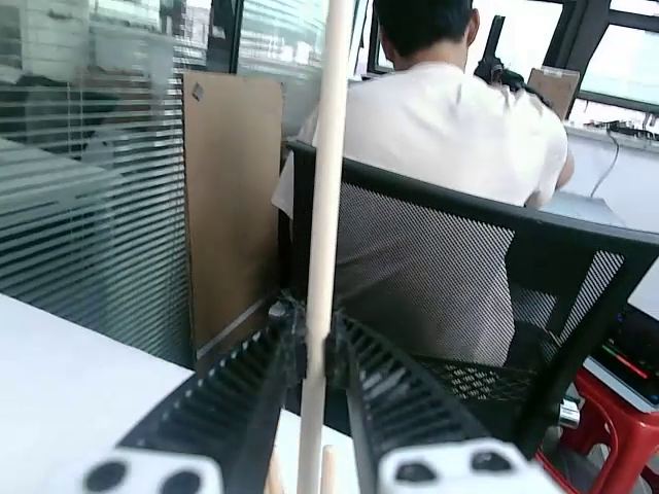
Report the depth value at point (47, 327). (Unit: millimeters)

roughly 493 millimeters

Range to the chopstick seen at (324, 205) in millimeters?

roughly 125 millimeters

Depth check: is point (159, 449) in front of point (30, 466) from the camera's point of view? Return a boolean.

true

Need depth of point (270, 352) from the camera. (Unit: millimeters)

roughly 112 millimeters

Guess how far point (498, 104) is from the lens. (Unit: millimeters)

roughly 693 millimeters

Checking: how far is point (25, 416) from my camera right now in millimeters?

roughly 391 millimeters

